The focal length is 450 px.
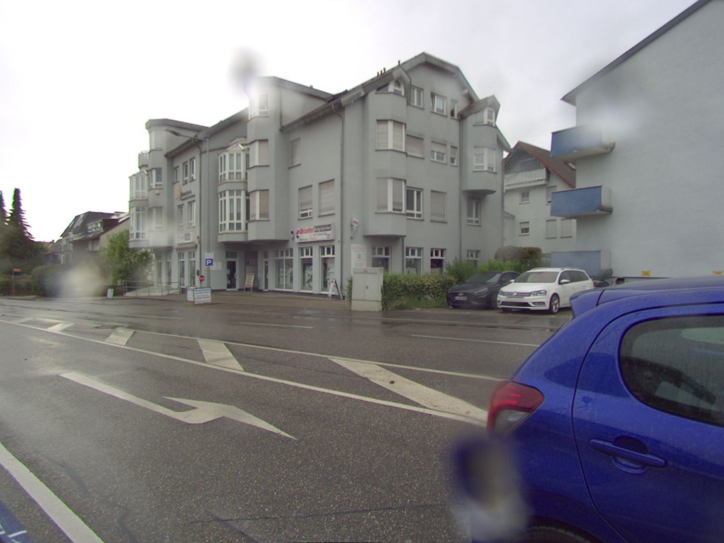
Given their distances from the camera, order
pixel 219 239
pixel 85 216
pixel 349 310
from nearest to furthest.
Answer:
pixel 349 310
pixel 219 239
pixel 85 216

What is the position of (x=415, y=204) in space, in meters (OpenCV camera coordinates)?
(2.95, -3.64, 25.36)

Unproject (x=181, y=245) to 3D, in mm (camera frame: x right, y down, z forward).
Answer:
(-12397, -1768, 30434)

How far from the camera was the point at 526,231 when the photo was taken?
4211 cm

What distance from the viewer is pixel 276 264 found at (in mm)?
27566

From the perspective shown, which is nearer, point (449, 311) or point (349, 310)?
point (449, 311)

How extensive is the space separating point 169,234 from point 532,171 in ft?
97.7

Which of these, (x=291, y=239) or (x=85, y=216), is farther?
(x=85, y=216)

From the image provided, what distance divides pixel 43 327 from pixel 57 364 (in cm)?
738

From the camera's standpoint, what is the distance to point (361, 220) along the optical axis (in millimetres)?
22600

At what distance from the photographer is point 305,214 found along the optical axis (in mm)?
24867

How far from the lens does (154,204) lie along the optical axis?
31990 mm

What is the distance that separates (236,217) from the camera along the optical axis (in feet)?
88.2

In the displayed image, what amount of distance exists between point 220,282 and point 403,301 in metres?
15.9

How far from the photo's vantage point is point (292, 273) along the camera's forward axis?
87.3ft

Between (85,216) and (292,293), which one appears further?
(85,216)

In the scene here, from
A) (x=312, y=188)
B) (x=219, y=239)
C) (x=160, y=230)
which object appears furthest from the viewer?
(x=160, y=230)

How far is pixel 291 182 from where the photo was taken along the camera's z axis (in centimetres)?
2569

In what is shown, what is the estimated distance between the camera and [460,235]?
27.7 meters

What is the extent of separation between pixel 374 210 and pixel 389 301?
266 inches

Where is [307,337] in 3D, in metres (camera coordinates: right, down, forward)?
(-1.26, 1.49, 10.36)

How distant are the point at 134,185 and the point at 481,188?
25223 millimetres

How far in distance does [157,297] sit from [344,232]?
16.5 m
